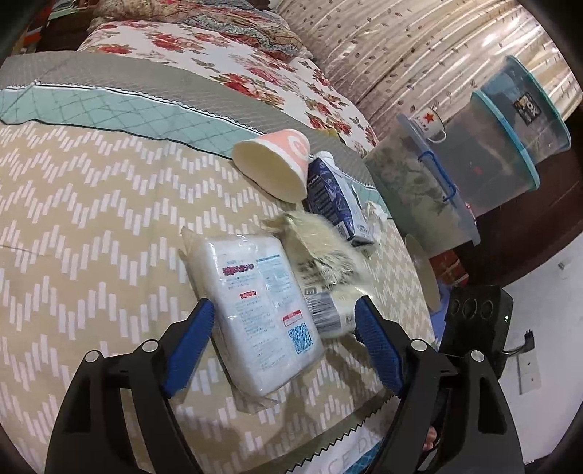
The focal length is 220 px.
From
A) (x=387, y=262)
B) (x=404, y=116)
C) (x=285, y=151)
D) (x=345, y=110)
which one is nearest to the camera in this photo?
(x=285, y=151)

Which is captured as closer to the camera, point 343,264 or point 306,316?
point 306,316

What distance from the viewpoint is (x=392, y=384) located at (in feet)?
0.214

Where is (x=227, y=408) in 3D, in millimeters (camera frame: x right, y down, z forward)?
(-38, 106, 113)

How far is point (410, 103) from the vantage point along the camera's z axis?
98.3 cm

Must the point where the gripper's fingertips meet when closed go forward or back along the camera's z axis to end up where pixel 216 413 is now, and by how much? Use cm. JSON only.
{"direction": "back", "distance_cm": 2.3}

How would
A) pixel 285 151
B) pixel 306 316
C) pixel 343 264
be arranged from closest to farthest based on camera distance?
pixel 306 316, pixel 343 264, pixel 285 151

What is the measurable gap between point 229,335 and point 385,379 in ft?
0.275

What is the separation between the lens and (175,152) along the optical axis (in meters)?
0.182

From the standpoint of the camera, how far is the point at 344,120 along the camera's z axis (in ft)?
3.198

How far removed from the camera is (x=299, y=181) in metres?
0.220

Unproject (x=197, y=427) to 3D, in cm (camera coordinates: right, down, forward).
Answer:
(-5.4, 11.2, 9.5)

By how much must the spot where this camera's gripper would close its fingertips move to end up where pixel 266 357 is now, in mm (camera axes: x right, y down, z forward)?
(-11, 30, -14)

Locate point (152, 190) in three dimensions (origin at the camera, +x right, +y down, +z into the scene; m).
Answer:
(-0.105, -0.043, 0.150)

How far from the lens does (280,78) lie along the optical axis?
0.806m

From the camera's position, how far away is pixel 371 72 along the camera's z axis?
3.503 feet

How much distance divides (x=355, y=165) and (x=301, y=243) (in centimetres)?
41.9

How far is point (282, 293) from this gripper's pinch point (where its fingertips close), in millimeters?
12

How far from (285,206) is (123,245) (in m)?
0.172

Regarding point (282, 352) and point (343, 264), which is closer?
point (282, 352)

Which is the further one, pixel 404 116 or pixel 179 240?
pixel 404 116

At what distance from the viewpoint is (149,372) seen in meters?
0.057

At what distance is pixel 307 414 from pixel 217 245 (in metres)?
0.149

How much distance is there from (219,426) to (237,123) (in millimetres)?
337

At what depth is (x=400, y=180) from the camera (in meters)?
0.615

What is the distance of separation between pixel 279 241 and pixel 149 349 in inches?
4.48

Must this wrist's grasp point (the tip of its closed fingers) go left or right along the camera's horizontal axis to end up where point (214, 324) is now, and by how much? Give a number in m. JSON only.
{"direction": "left", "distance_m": 0.042}
